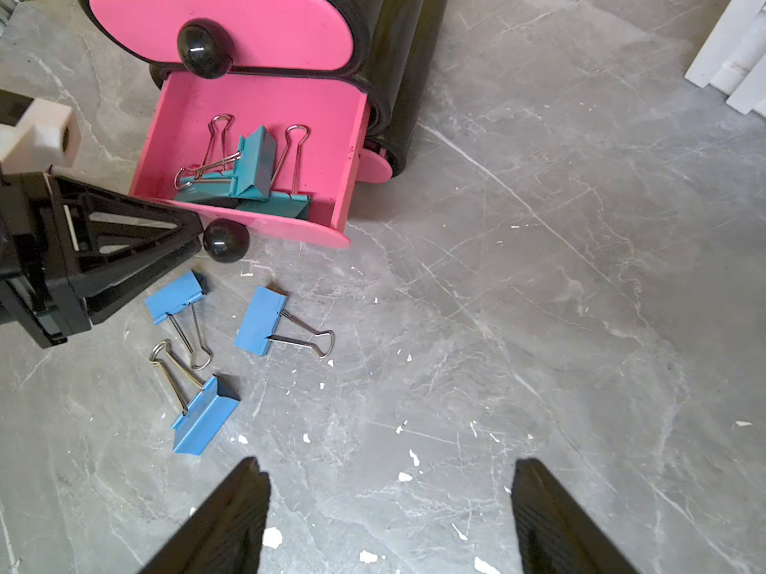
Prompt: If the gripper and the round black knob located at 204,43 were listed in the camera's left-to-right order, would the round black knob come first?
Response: Yes

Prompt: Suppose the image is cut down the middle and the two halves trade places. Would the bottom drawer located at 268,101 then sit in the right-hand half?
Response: Yes

